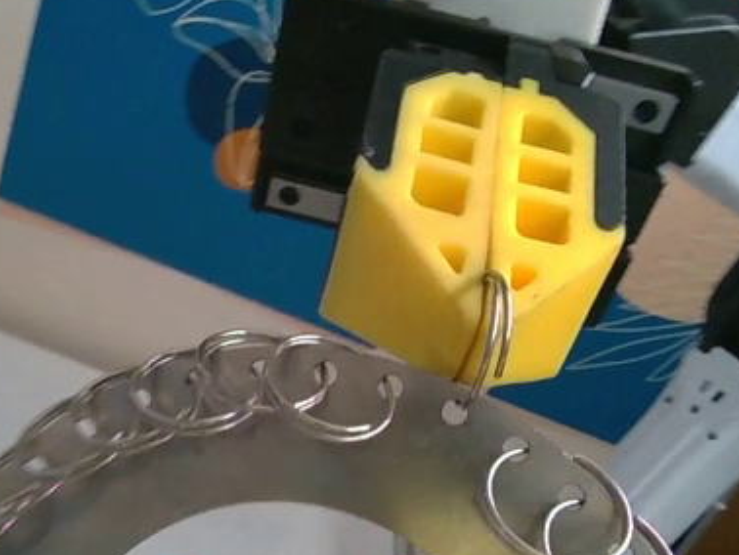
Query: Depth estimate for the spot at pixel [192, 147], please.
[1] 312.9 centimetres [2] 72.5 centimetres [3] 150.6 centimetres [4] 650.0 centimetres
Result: 2
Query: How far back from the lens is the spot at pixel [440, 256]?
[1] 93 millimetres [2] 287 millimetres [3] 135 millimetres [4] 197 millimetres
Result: 3
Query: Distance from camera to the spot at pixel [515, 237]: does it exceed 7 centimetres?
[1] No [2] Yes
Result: 2
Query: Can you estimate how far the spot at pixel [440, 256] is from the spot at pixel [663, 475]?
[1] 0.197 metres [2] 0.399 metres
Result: 2
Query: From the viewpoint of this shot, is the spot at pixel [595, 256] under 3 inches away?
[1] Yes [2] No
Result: 2
